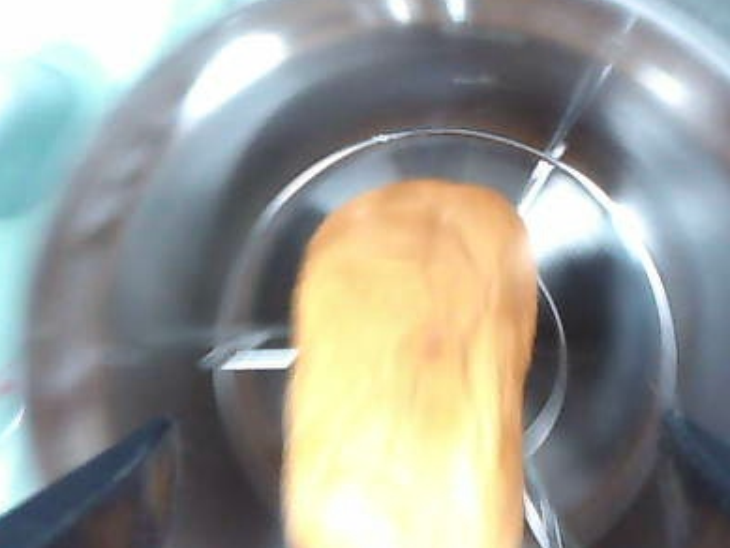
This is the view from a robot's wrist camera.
depth order point (12, 32) vs the orange-brown potato at (408, 404) - farther: point (12, 32)
point (363, 498) → the orange-brown potato at (408, 404) length: 2 cm
point (12, 32) ↔ point (449, 252) distance: 13 cm
lens-to-point (627, 331) distance: 19 cm
dist point (627, 331) to point (357, 537): 8 cm
